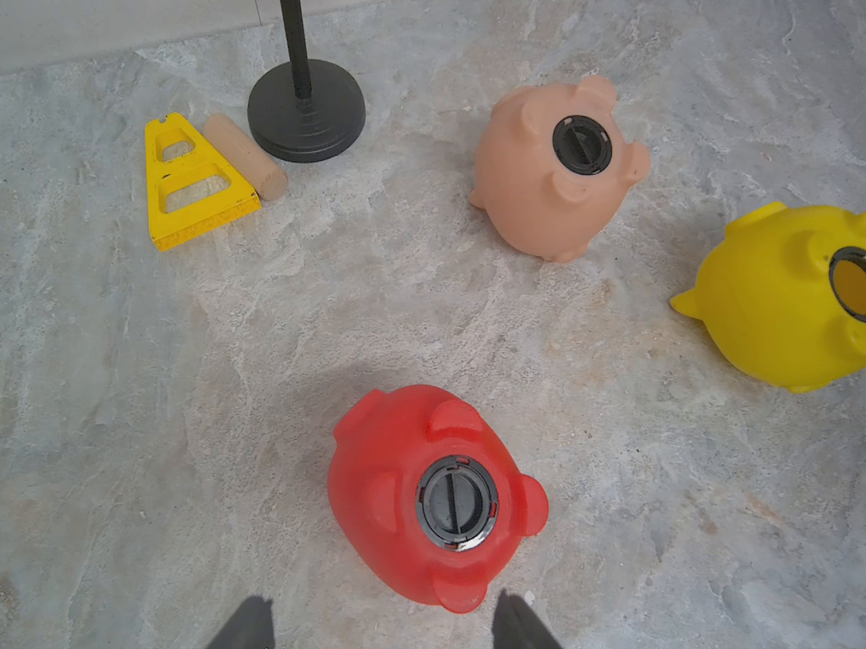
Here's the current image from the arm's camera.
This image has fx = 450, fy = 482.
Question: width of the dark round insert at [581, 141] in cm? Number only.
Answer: 4.0

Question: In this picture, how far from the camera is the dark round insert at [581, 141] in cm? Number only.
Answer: 31.3

